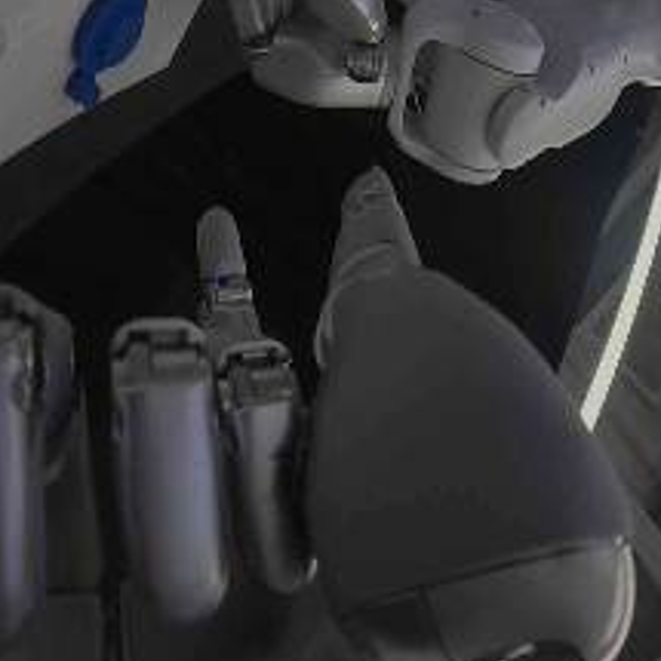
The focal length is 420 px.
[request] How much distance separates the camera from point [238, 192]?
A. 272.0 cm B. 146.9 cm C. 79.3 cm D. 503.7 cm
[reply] C
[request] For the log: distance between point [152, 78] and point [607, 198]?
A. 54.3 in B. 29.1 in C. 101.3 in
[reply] A
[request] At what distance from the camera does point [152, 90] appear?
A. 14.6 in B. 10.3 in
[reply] A
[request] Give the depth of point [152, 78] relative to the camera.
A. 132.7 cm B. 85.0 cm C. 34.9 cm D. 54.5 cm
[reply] C
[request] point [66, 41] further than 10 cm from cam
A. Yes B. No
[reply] A
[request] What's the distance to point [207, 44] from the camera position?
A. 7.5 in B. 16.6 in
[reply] B
